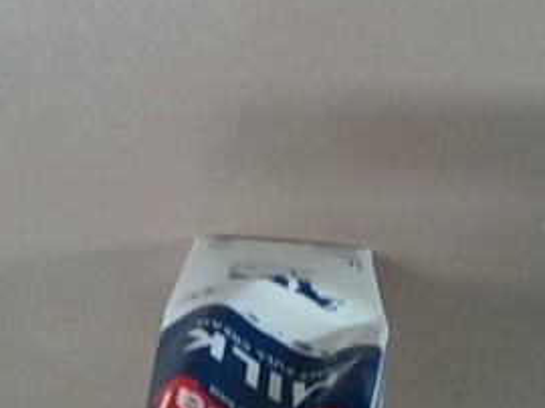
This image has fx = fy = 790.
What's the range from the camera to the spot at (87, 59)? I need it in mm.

Estimated at 320mm.

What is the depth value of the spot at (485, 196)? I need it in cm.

Looks like 32.7cm.

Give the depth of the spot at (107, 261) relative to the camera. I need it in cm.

Approximately 33.8cm.

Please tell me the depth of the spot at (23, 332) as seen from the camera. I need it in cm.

That's 34.7cm.

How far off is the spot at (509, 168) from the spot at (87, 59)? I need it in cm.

I get 18.0cm.

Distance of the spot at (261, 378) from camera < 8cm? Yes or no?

No.

